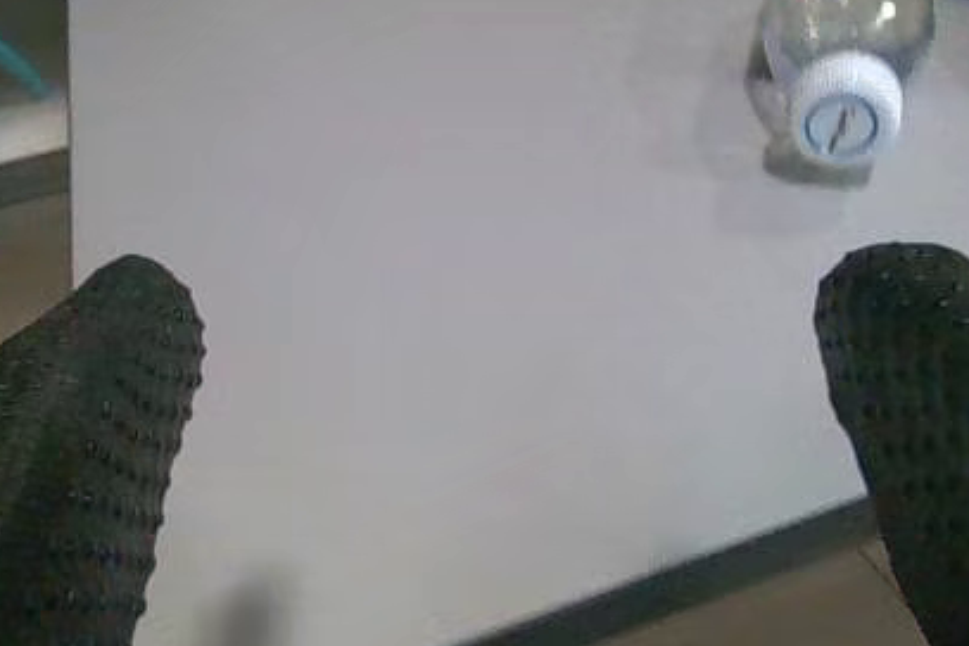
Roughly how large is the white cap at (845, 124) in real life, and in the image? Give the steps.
True size ≈ 3.1 cm
Edges: (845, 53), (845, 165)
Size in the image = 165 - 53 = 112 px
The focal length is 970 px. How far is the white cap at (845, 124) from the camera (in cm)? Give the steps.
Depth = focal length × true size / size in the image = 970 × 3.1 / 112 = 26.8 cm
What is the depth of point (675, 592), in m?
0.195
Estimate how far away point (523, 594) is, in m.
0.190
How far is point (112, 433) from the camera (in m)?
0.080
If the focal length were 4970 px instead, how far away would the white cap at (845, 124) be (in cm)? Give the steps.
Depth = focal length × true size / size in the image = 4970 × 3.1 / 112 = 137.6 cm
